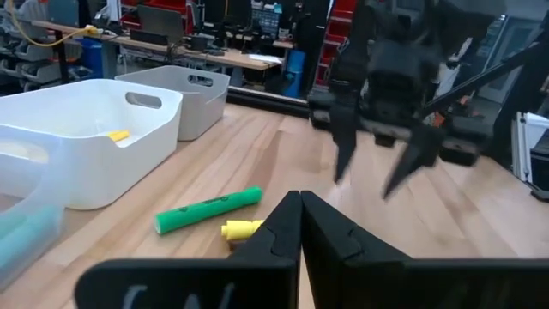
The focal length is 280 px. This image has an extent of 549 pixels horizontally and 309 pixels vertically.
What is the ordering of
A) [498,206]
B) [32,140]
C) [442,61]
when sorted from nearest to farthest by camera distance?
[32,140], [442,61], [498,206]

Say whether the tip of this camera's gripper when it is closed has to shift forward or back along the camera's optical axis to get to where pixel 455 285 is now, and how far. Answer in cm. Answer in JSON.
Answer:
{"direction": "back", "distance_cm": 7.4}

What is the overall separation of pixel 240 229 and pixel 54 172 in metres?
0.163

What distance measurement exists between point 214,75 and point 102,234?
1.309ft

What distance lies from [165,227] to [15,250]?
102mm

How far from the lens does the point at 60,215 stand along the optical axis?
239 millimetres

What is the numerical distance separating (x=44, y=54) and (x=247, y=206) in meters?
2.909

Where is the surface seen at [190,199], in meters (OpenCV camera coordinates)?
(-0.097, 0.048, 0.311)

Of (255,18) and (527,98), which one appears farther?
(255,18)

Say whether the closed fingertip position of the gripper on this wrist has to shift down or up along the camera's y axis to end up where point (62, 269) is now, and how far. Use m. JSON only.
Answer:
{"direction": "down", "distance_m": 0.066}

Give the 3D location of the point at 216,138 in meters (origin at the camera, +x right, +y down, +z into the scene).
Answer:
(-0.103, -0.031, 0.474)

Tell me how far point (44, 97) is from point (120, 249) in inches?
8.68

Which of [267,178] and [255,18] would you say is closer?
[267,178]

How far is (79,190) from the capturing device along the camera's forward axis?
247 mm

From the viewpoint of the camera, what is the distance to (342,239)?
0.218 ft

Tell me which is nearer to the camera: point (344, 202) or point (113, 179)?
point (113, 179)

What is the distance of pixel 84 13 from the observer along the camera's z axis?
209.8cm

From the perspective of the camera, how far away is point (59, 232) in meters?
0.236

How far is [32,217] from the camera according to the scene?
209 mm

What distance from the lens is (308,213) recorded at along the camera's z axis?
0.278ft

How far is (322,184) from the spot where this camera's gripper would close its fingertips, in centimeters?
28.6

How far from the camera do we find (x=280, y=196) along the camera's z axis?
13.61 inches

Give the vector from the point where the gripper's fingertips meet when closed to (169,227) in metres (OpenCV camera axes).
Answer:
(-0.110, 0.047, 0.148)

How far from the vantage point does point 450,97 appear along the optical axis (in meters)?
0.590

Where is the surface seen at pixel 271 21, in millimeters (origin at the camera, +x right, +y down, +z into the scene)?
(-79, -1968, 4031)

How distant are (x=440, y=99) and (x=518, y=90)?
0.146 metres

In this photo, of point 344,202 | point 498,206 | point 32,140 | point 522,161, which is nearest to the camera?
point 32,140
